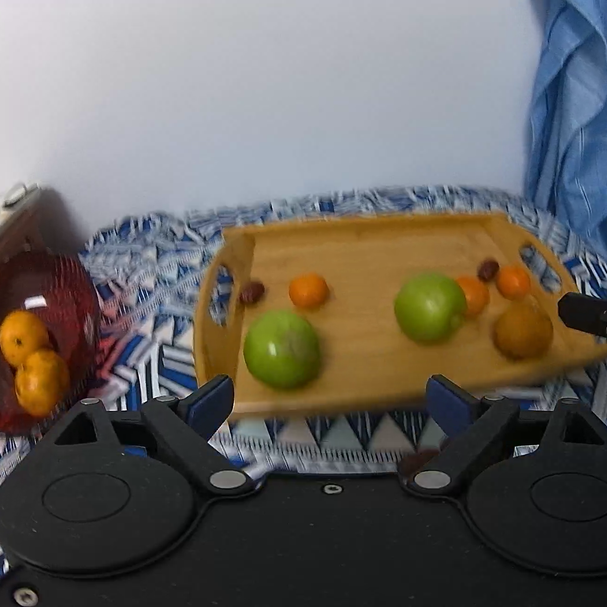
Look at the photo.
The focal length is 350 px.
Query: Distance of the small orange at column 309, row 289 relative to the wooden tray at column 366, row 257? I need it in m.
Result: 0.100 m.
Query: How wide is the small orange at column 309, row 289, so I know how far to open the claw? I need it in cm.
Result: 3.6 cm.
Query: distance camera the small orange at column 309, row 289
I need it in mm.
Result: 309 mm.
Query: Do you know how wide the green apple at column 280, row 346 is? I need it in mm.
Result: 53 mm.
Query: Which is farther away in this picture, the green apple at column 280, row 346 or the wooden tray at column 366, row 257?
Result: The wooden tray.
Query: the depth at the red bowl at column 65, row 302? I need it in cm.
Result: 29.8 cm.
